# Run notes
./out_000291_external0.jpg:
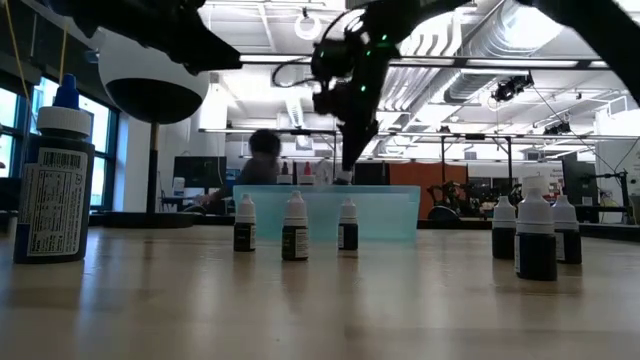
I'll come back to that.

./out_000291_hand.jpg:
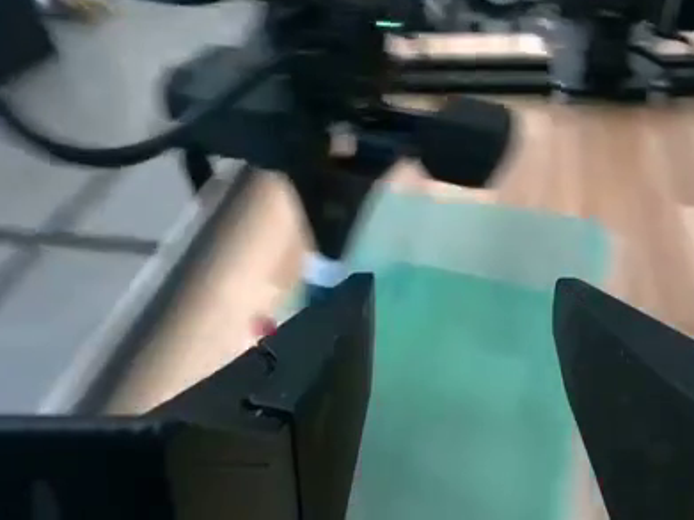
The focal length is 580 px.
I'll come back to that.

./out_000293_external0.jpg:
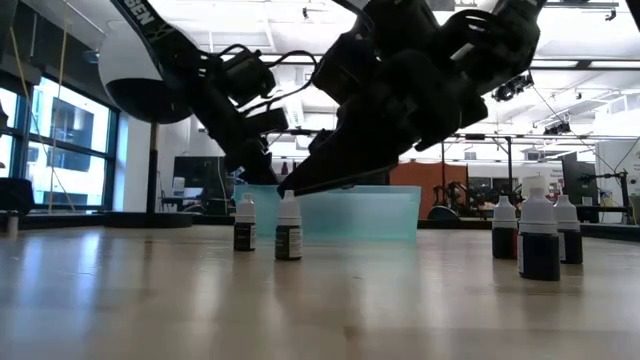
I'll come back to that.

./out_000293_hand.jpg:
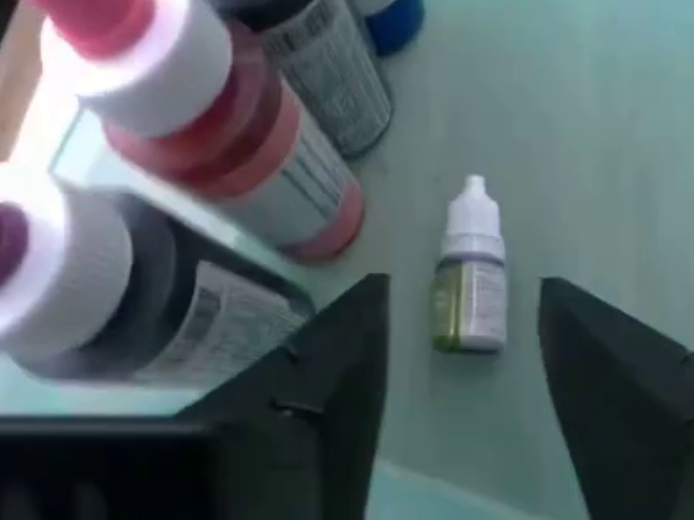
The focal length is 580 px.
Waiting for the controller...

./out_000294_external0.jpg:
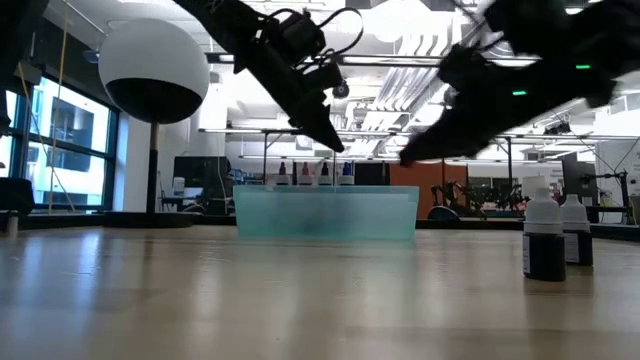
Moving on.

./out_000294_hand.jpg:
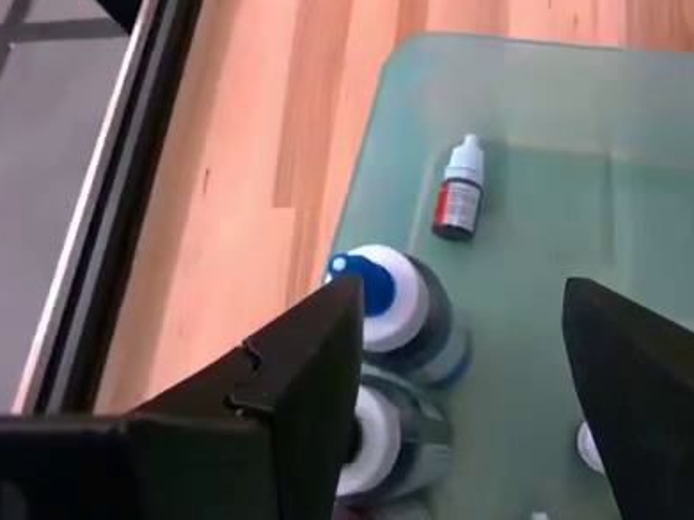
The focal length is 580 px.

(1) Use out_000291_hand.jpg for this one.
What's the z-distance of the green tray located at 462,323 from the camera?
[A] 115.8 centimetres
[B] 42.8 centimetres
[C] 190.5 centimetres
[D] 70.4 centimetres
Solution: B
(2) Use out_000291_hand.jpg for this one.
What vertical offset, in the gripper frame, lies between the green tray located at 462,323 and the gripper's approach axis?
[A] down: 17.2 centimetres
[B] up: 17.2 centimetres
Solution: A
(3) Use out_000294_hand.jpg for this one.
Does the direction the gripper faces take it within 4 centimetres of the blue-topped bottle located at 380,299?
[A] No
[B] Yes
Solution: B
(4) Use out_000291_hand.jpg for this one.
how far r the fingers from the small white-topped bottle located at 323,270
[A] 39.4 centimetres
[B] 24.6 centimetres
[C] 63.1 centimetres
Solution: B
